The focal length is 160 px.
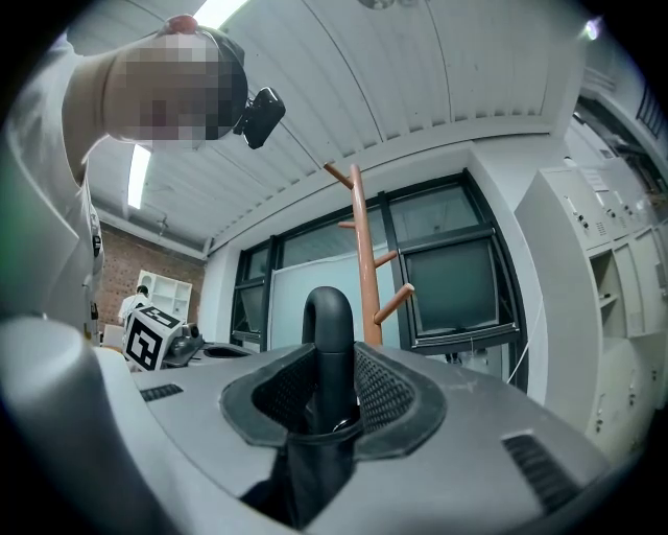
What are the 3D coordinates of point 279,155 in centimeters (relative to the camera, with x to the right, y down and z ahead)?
(-61.4, -119.1, 144.7)

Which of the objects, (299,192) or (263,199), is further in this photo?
(263,199)

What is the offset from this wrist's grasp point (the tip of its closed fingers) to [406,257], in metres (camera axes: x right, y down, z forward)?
(0.640, -0.122, 1.238)

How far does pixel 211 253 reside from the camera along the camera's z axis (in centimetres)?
299.9

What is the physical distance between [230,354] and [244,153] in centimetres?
194.7

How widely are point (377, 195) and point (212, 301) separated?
10.127 ft

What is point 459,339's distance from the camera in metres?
0.92

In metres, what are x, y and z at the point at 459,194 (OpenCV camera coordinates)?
(1.339, -0.762, 1.362)

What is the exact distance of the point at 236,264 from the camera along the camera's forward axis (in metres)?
2.65

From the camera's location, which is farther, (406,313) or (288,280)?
(288,280)

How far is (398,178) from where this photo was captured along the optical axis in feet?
4.72

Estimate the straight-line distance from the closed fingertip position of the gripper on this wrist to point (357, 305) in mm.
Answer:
1415

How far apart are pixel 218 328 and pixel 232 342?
0.33 meters

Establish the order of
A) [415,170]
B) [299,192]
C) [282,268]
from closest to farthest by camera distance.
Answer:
[415,170], [299,192], [282,268]

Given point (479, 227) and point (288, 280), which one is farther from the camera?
point (288, 280)

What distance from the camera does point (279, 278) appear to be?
6.938ft

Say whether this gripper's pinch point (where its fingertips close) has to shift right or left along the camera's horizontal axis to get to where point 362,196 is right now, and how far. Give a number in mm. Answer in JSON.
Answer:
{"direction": "right", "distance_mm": 75}

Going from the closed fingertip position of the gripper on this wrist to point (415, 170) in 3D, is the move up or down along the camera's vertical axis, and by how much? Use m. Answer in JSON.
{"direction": "up", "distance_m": 0.996}

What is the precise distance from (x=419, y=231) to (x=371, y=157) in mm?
911

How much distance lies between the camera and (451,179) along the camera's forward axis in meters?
1.34

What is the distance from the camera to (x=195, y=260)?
2.77m

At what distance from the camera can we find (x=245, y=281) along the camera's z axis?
2411mm

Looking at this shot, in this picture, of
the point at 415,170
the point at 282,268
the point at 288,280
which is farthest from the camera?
the point at 282,268

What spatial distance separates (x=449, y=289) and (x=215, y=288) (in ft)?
10.99

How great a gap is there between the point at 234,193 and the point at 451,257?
8.826 ft

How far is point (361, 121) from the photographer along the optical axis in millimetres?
1160

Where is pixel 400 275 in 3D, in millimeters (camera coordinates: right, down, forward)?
(546, 85, 1280)
